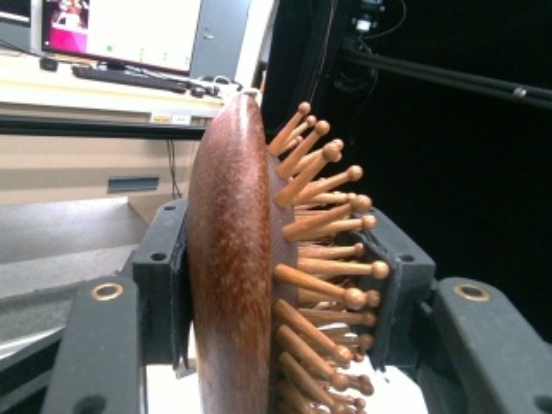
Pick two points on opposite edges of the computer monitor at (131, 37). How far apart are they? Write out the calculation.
Real size: about 60.5 cm
Edges: (42, 37), (194, 37)
Size in pixels = 194 - 42 = 152 px
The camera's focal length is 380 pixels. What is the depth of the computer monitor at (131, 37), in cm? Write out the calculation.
Depth = focal length * real size / size in pixels = 380 * 60.5 / 152 = 151.2 cm
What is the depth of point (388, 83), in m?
1.277
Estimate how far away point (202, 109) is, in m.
1.457
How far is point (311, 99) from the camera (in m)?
1.307
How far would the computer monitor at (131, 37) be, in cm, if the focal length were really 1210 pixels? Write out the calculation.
Depth = focal length * real size / size in pixels = 1210 * 60.5 / 152 = 481.6 cm
